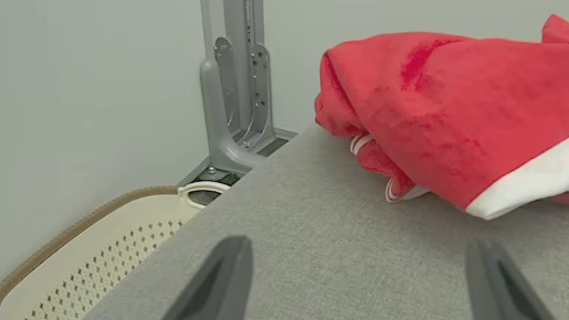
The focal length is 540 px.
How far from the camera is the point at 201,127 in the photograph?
0.858 m

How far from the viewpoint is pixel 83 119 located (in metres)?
0.649

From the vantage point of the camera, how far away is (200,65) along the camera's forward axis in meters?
0.824

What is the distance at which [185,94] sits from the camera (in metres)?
0.809

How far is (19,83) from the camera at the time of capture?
56.9cm

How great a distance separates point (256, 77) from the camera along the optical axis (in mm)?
908

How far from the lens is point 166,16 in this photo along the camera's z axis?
0.741 m

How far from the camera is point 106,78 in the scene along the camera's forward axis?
670 millimetres
